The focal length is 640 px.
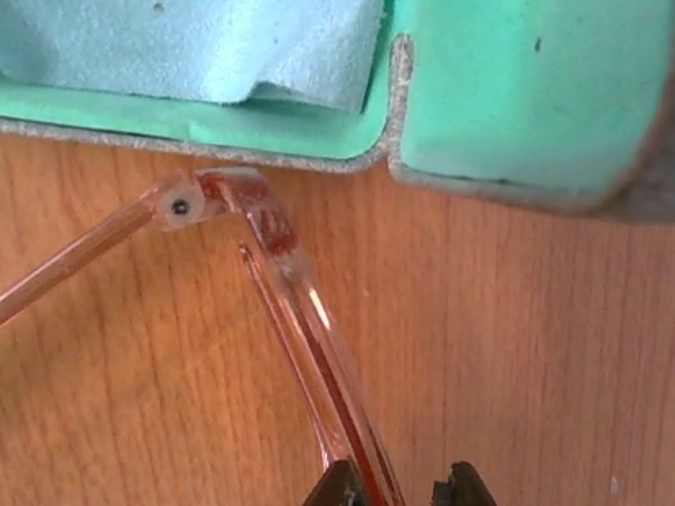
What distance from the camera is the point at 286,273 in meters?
0.111

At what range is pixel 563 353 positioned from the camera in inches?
5.16

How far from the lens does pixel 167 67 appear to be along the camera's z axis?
0.092 m

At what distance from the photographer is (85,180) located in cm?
10.1

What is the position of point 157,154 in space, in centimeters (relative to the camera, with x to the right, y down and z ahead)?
(-2.8, -1.5, 10.2)

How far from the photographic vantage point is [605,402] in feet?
0.449

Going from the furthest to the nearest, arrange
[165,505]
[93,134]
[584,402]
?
[584,402] > [165,505] > [93,134]

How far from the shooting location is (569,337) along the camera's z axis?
13.1 cm

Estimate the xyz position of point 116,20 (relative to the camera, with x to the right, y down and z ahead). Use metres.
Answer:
(-0.030, -0.032, 0.090)

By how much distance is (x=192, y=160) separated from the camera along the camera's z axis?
104 mm

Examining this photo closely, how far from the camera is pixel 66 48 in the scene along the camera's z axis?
8.8 cm

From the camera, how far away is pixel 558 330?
13.0cm

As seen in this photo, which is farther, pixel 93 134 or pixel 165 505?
pixel 165 505

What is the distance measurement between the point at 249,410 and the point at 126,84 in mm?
58

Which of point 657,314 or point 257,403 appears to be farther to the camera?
point 657,314

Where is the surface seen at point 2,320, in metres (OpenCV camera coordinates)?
(-0.051, 0.010, 0.101)

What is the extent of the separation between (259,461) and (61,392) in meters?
0.035

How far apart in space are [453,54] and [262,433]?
0.073 metres

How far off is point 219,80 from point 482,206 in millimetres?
55

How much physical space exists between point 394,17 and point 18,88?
0.049m

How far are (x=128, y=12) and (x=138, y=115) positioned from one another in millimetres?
16

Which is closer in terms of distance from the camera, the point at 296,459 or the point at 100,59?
the point at 100,59

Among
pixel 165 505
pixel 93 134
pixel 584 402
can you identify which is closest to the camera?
pixel 93 134
